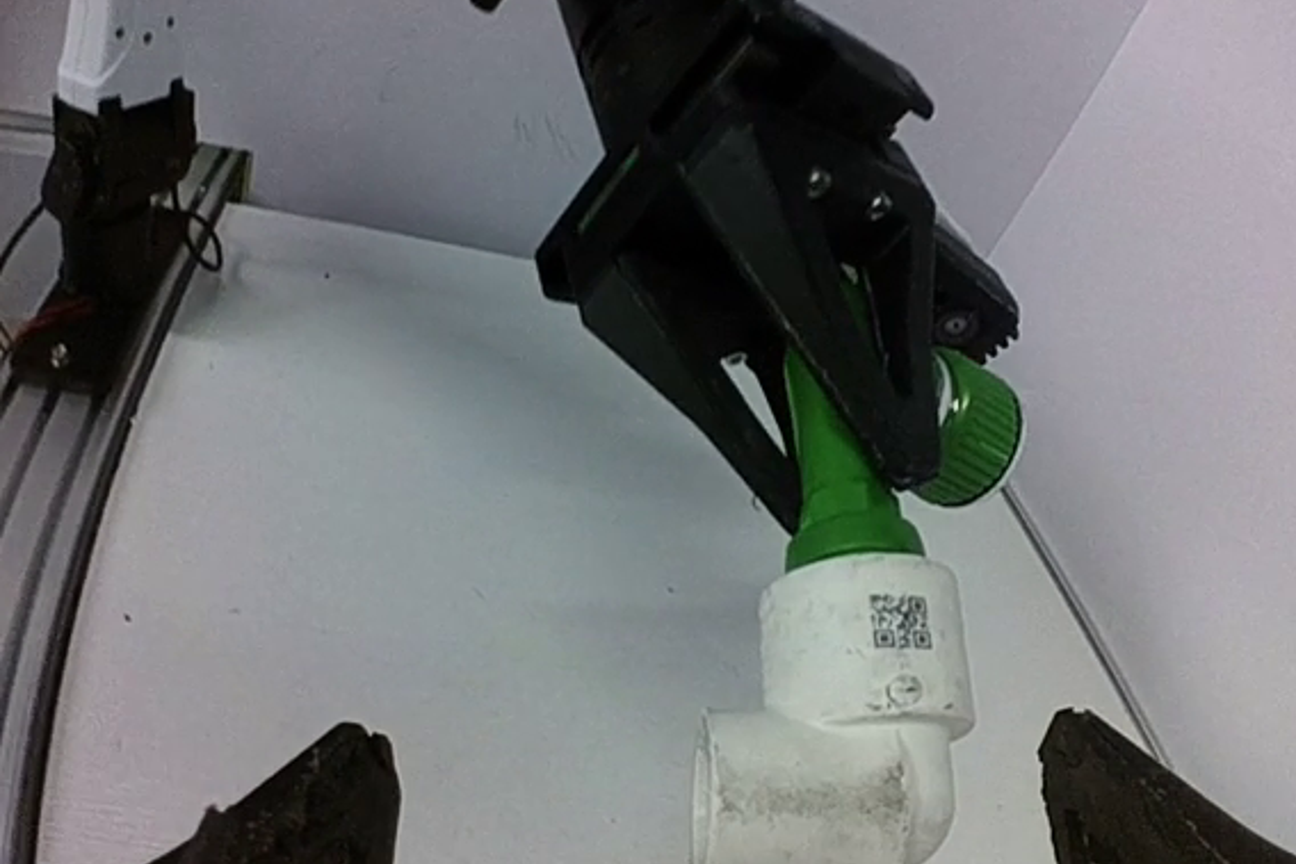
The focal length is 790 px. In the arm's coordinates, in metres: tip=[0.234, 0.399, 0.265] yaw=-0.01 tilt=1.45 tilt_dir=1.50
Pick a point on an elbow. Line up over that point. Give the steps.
Elbow: at (833, 771)
Spot straight below the gripper: (692, 807)
Offset right in the picture ≈ 0.020 m
Offset up in the picture ≈ 0.006 m
Picture right, in the arm's axes = (cos(yaw), sin(yaw)) = (cos(-0.01), sin(-0.01)) = (1.000, -0.010)
Picture up, in the arm's axes = (-sin(yaw), cos(yaw)) = (0.010, 1.000)
Move = offset right × picture right + offset up × picture up = 0.020 × (1.000, -0.010) + 0.006 × (0.010, 1.000) = (0.020, 0.006) m
New position = tip + move = (0.234, 0.399) + (0.020, 0.006) = (0.254, 0.405) m
Distance to move = √(0.020² + 0.006²) = 0.021 m
Lined up to begin with (within 0.02 m)? 0.021 ≥ 0.02, so no
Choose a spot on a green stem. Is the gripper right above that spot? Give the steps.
Green stem: at (849, 466)
Spot straight below the gripper: (692, 807)
Offset right in the picture ≈ 0.022 m
Offset up in the picture ≈ 0.064 m
Picture right, in the arm's axes = (cos(yaw), sin(yaw)) = (cos(-0.01), sin(-0.01)) = (1.000, -0.010)
Picture up, in the arm's axes = (-sin(yaw), cos(yaw)) = (0.010, 1.000)
Move = offset right × picture right + offset up × picture up = 0.022 × (1.000, -0.010) + 0.064 × (0.010, 1.000) = (0.023, 0.064) m
New position = tip + move = (0.234, 0.399) + (0.023, 0.064) = (0.257, 0.463) m
Distance to move = √(0.023² + 0.064²) = 0.068 m
Lined up (within 0.02 m)? 0.068 ≥ 0.02, so no
